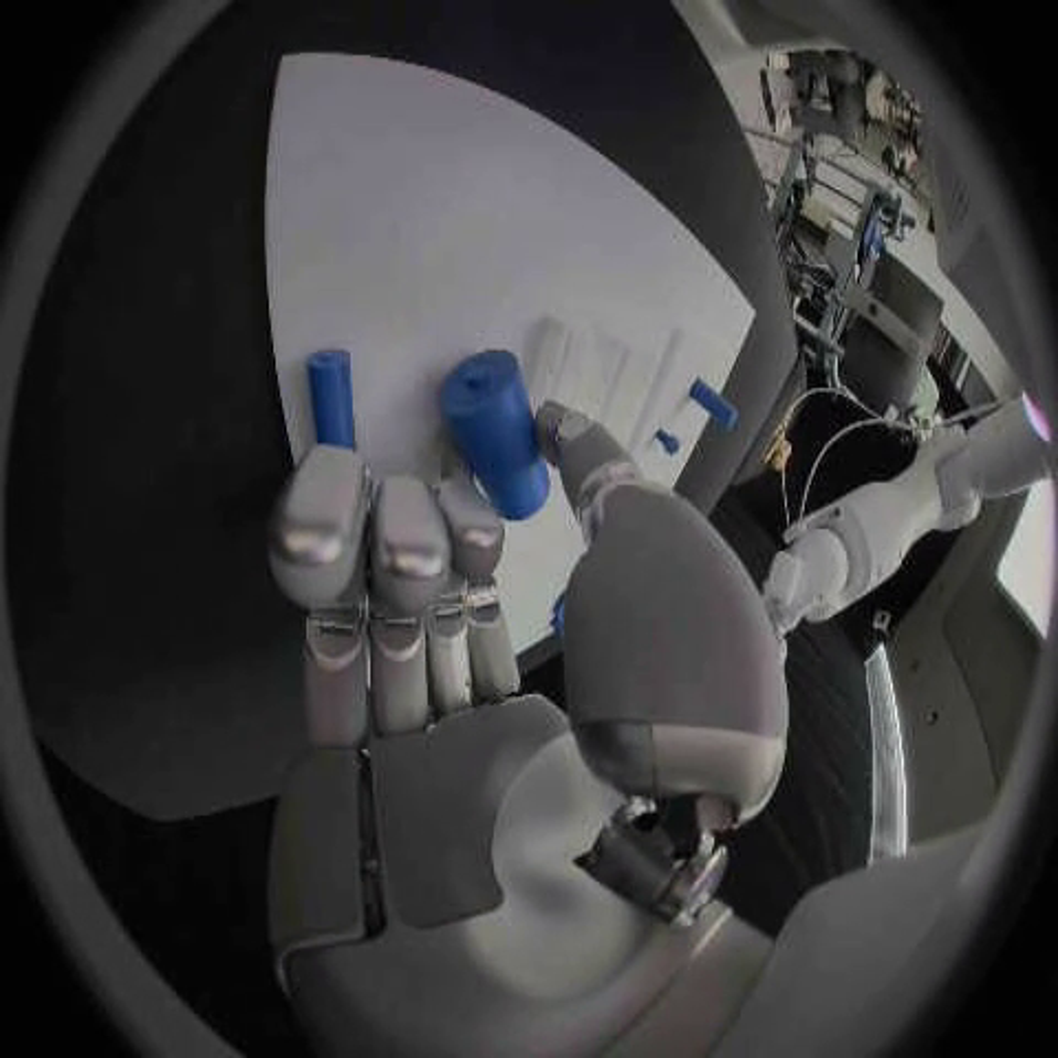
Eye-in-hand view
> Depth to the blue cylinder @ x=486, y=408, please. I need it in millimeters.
105mm.
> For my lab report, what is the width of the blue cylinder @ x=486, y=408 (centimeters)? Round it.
3cm.
